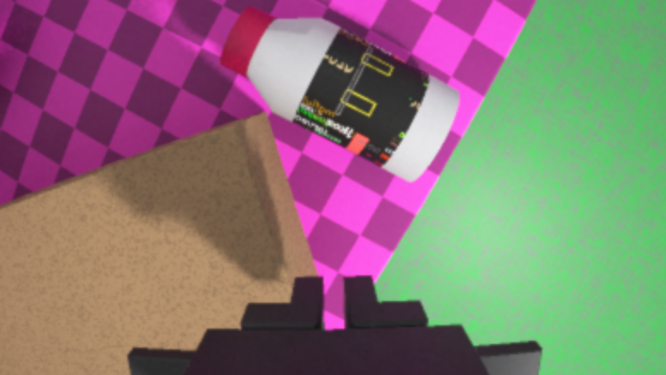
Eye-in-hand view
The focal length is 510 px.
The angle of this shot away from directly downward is 12°.
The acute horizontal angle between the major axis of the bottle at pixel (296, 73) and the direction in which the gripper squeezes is 28°.
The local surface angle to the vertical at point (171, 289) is 90°.
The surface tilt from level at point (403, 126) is 6°.
